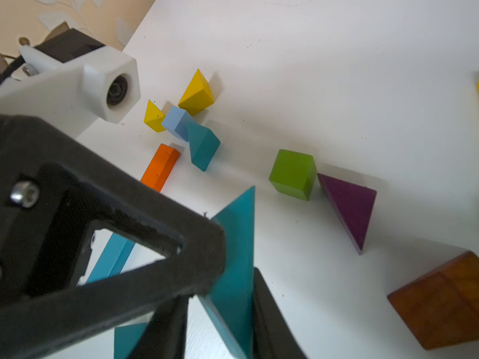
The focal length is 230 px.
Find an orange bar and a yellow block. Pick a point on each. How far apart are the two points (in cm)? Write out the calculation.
Orange bar: pixel (165, 158), depth ≈ 29.7 cm
Yellow block: pixel (196, 99), depth ≈ 30.9 cm
Offset in the image plane ≈ 8.5 cm
Depth offset = 30.9 − 29.7 = 1.2 cm
Distance = √(offset in the image plane² + depth offset²) = √(8.5² + 1.2²) = 8.6 cm
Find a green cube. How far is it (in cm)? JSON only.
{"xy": [293, 175], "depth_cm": 19.0}
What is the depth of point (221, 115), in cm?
29.9
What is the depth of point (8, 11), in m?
0.446
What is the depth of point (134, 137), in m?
0.369
